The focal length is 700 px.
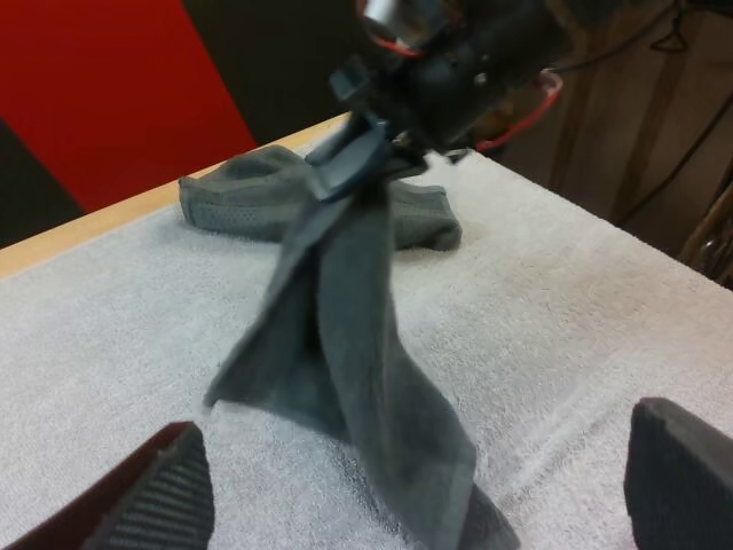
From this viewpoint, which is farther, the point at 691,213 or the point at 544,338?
the point at 691,213

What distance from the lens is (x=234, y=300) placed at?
594 mm

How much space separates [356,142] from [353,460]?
0.703 feet

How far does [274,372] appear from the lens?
1.633ft

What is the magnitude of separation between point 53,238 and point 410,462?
38.3cm

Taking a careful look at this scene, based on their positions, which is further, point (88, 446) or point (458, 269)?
point (458, 269)

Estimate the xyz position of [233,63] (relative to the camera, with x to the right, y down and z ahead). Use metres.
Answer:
(-0.221, -0.333, 1.045)

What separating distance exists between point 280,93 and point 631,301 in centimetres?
71.0

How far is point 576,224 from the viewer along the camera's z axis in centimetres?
73.6

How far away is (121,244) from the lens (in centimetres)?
63.1

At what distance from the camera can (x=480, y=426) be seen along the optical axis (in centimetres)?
51.4

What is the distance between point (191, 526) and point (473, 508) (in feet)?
1.28

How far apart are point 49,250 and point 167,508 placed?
0.59 metres

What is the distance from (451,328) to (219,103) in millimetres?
644

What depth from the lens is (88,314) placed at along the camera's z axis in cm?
56.4

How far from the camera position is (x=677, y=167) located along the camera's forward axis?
136.8 centimetres

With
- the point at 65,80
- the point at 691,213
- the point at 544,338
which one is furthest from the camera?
the point at 691,213

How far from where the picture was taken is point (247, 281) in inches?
24.17

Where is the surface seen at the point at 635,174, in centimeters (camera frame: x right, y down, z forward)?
(52.5, -23.3, 145.3)

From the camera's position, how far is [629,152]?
1438mm

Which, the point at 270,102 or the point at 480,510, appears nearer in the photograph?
the point at 480,510

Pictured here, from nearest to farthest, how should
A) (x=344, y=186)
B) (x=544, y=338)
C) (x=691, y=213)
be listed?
(x=344, y=186) → (x=544, y=338) → (x=691, y=213)

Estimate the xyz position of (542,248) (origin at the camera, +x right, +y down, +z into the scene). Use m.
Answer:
(0.161, -0.039, 0.699)
